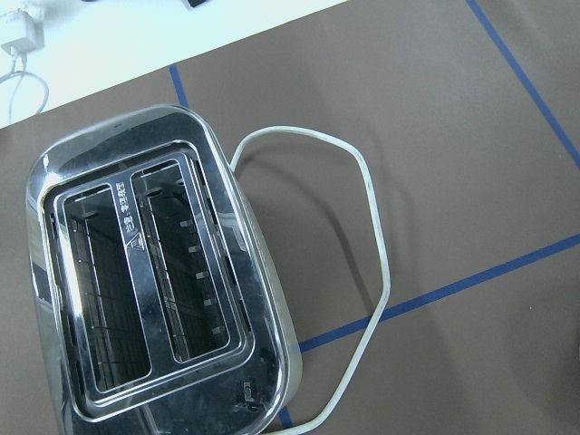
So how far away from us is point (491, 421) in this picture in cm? 39.8 cm
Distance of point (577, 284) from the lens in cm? 43.1 cm
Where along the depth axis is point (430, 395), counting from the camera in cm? 41.0 cm
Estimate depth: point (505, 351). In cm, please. 41.7 cm
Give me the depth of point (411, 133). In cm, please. 50.0 cm
